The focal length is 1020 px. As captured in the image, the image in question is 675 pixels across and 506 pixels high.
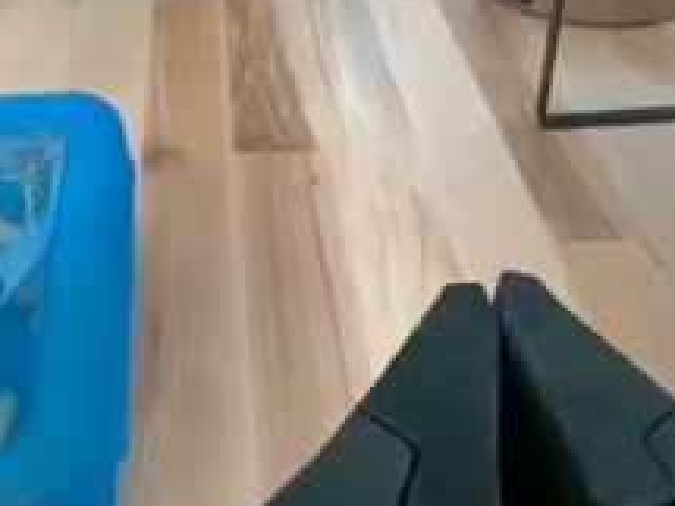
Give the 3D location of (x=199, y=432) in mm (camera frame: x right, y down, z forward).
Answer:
(-46, 59, 352)

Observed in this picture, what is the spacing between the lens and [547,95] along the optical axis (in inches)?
19.88

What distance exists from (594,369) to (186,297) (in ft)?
1.091

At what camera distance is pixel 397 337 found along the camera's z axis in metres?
0.389

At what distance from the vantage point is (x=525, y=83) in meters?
0.543

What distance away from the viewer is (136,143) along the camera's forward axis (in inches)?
19.41

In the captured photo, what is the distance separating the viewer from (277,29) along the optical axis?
1.931 ft

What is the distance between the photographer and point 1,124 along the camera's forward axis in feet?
1.289

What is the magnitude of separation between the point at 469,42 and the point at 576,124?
10.3 centimetres

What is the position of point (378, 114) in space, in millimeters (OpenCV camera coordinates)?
(21, -72, 518)

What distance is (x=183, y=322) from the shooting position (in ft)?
1.292

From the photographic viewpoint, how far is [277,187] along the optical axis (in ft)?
1.529

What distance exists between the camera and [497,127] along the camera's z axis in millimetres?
508

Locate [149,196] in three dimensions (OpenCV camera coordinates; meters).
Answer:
(-0.084, -0.026, 0.458)

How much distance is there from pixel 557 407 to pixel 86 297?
26.0 centimetres

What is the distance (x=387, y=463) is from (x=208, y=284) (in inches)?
13.75

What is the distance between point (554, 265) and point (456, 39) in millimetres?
209
